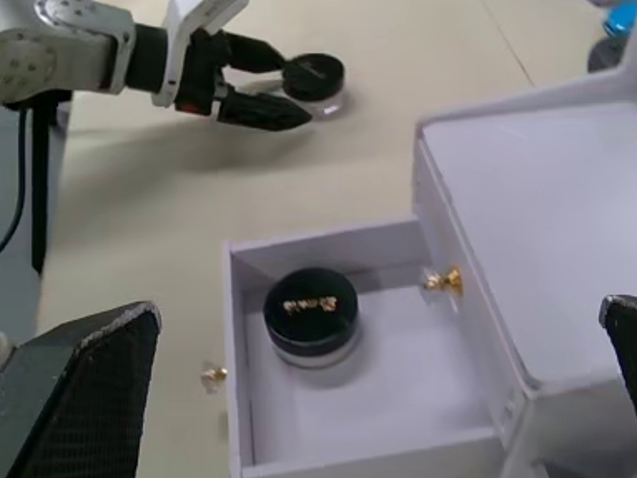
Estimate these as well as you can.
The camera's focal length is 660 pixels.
Prompt: Give your best guess for how wide the black compact near <311, 308> is. Answer in mm.
Response: About 50mm

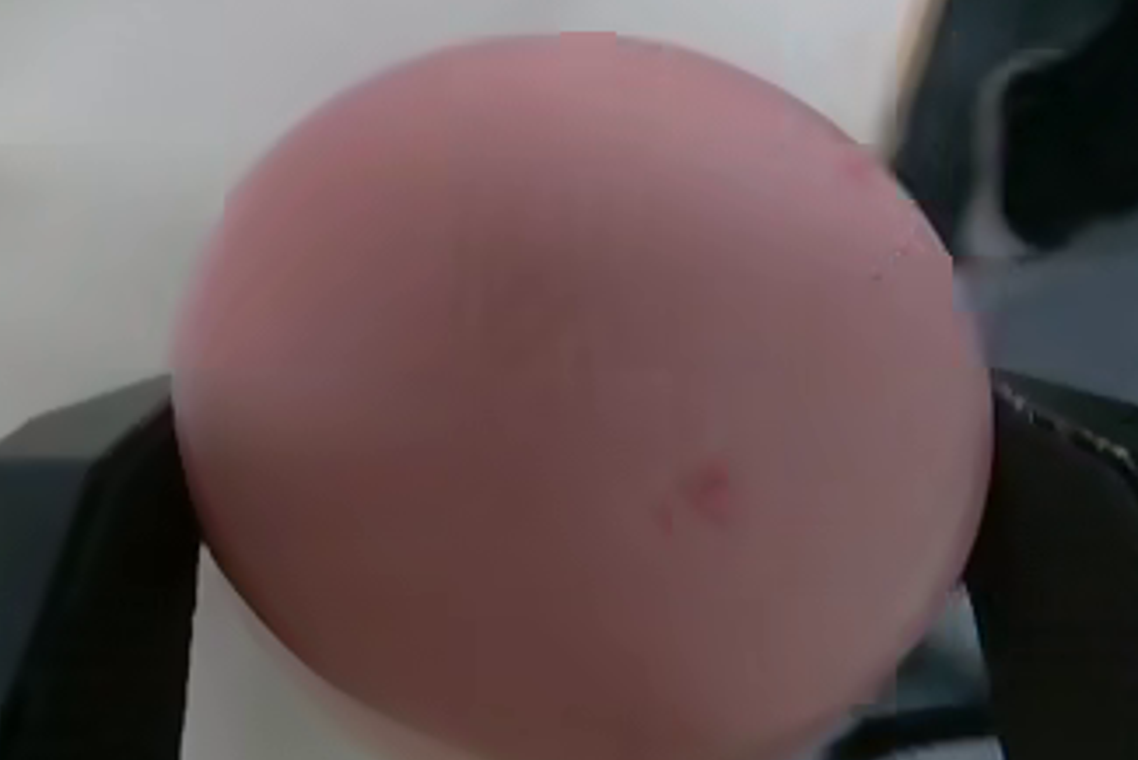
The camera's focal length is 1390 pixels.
Prompt: Give your best guess for how wide the pink round makeup sponge near <583, 401> is. Answer in mm.
Response: About 48mm

